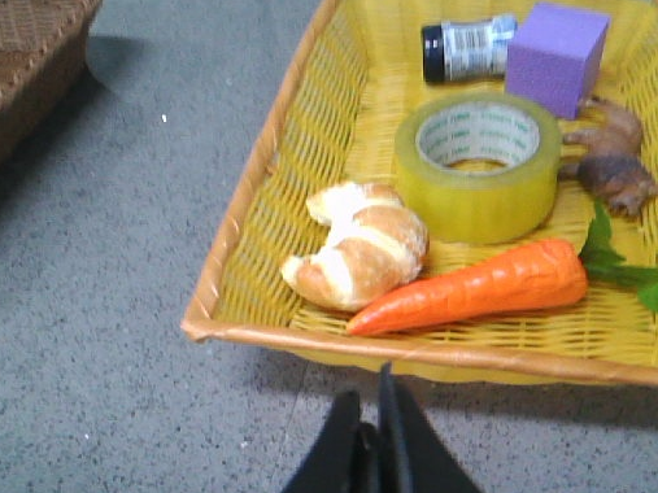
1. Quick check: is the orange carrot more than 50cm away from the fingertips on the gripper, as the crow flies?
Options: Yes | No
No
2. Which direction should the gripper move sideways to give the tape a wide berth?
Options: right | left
left
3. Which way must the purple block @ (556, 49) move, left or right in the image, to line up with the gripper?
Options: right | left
left
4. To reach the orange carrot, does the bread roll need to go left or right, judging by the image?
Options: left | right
right
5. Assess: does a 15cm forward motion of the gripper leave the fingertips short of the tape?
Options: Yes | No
Yes
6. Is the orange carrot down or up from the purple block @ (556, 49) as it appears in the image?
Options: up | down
down
